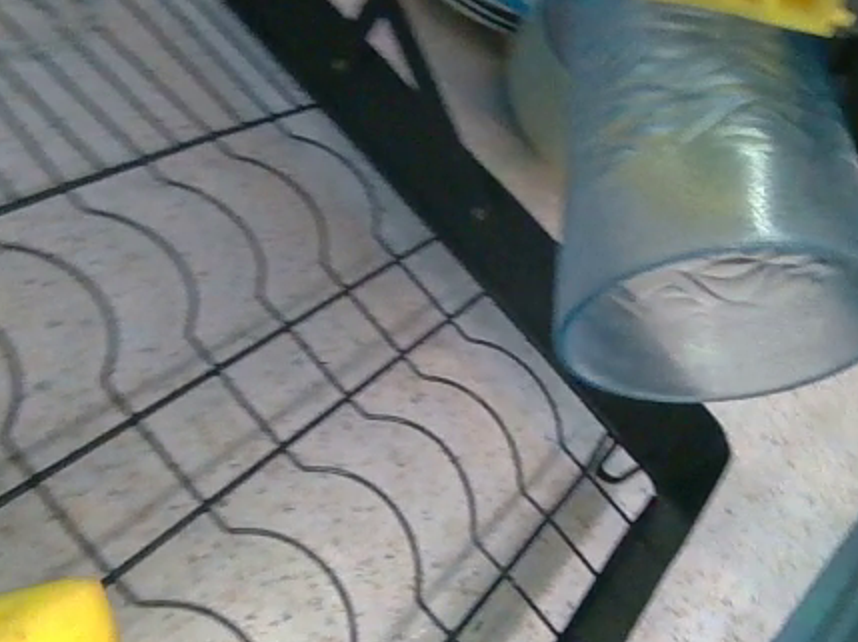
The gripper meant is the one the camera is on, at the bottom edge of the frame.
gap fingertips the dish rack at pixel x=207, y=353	244 mm
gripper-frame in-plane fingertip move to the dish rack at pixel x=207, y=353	112 mm left; 71 mm down
